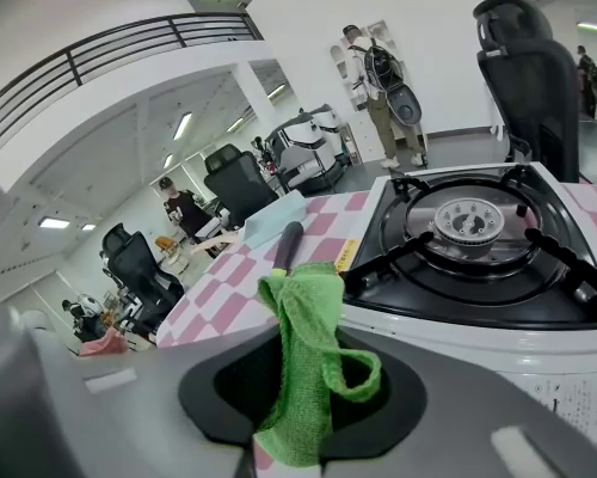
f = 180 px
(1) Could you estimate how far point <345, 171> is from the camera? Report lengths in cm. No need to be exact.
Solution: 268 cm
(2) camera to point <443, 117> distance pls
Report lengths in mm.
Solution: 1792 mm
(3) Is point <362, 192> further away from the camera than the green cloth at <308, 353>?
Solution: yes
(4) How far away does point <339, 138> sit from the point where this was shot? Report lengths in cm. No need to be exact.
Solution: 261 cm
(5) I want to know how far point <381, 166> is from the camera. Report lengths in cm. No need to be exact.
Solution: 223 cm
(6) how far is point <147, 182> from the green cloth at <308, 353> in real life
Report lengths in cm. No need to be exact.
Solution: 654 cm
